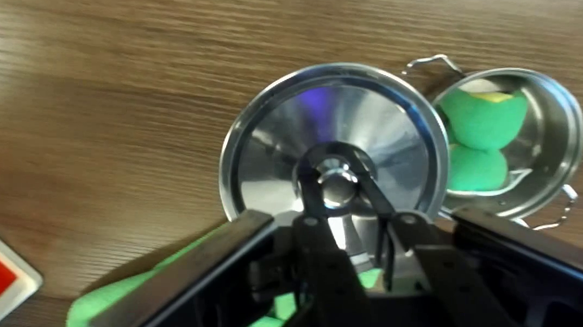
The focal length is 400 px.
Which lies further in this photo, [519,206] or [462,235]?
[519,206]

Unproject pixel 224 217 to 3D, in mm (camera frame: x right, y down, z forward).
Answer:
(-53, 42, 310)

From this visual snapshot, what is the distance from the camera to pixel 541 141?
10.36 inches

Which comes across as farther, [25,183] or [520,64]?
[25,183]

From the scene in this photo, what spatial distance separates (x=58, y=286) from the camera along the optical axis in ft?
1.11

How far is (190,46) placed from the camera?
0.27 meters

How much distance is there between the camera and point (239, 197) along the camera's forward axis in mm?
182

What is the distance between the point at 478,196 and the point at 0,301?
359 millimetres

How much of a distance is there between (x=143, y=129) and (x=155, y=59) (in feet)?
0.17

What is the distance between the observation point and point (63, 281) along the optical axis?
13.22 inches

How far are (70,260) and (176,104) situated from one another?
0.17m

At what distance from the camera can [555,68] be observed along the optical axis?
0.870ft

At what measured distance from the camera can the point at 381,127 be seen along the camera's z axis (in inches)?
7.14

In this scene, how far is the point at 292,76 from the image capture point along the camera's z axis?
171 mm

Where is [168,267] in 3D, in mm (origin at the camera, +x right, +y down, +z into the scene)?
(-32, 27, 103)

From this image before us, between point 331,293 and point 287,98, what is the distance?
10.3cm

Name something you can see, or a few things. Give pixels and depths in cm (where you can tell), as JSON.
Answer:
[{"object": "wood-grain tabletop", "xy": [105, 101], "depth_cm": 28.1}, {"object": "lid", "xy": [342, 115], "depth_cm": 17.8}, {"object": "green cloth", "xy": [105, 301]}]

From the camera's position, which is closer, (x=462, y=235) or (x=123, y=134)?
(x=462, y=235)
